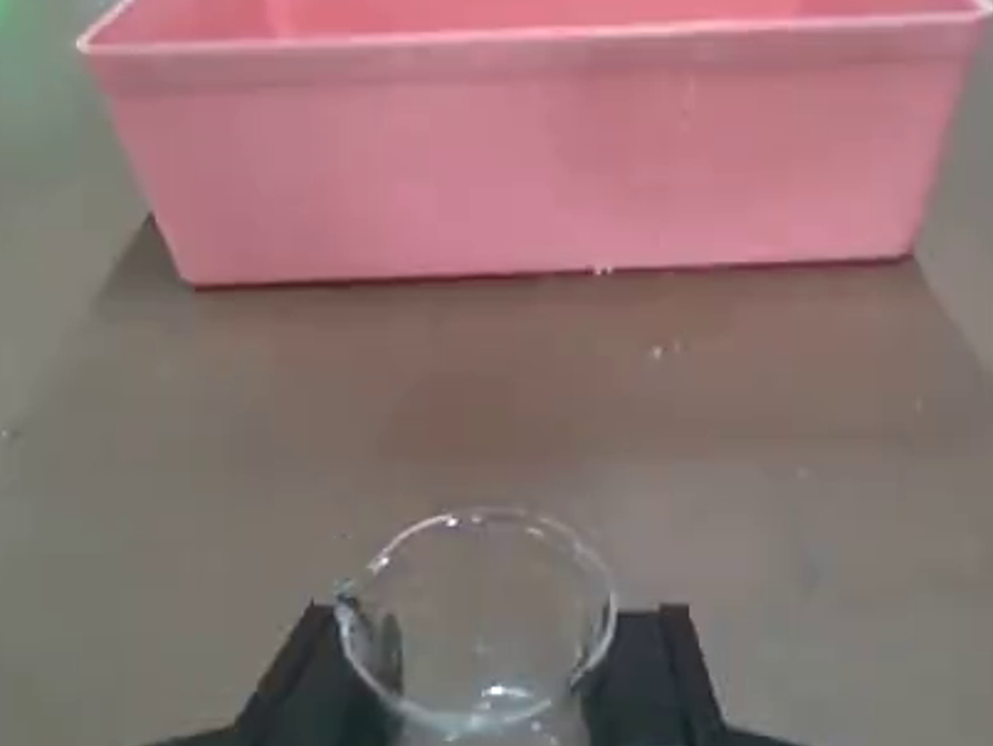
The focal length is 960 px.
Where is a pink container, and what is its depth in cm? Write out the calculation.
Pixel: (539, 67)
Opposite edges: (107, 96), (970, 63)
Size in pixels = √((970 - 107)² + (96 - 63)²) = 864 px
True size ≈ 30.1 cm
Distance from the camera = focal length × true size / size in pixels = 960 × 30.1 / 864 = 33.4 cm
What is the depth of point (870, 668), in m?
0.238
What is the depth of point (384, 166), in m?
0.352
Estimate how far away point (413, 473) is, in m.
0.300
